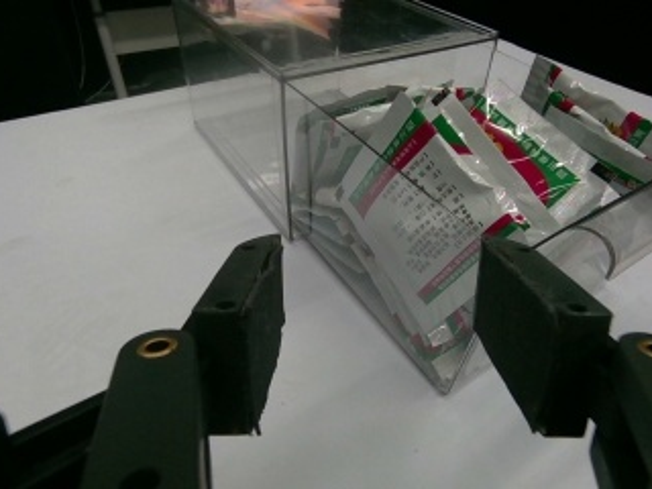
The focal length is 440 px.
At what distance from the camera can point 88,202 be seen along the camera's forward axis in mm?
316

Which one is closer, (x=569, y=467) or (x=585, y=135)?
(x=569, y=467)

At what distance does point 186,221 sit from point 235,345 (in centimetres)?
24.7

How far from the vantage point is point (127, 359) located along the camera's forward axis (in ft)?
0.213

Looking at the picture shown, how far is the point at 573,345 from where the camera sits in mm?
68

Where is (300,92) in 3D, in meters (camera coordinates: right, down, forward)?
(-0.012, -0.075, 0.219)

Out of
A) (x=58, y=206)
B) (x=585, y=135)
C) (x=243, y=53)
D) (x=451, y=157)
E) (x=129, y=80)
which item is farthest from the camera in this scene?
(x=129, y=80)

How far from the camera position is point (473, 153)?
19.3cm

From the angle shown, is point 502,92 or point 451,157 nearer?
point 451,157

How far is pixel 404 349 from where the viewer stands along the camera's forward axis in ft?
0.756

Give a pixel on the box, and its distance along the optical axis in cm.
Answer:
[243,143], 29.9 cm

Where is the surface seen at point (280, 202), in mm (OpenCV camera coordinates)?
(-29, -26, 280)

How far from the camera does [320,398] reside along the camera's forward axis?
0.212m

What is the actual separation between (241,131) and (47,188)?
6.13 inches

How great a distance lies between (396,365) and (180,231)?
166 millimetres

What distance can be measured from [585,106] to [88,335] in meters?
0.291

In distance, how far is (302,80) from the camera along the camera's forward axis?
8.72 inches

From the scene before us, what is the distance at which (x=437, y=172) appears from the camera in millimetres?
178
